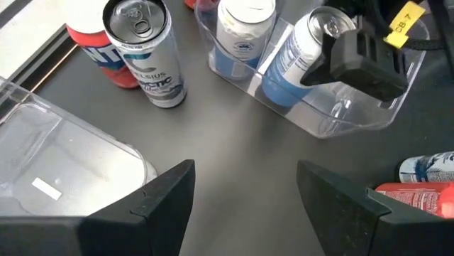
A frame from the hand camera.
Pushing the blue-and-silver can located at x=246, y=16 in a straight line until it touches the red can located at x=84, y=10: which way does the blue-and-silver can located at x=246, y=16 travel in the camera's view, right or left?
left
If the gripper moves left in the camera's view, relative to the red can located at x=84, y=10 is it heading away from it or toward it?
toward it
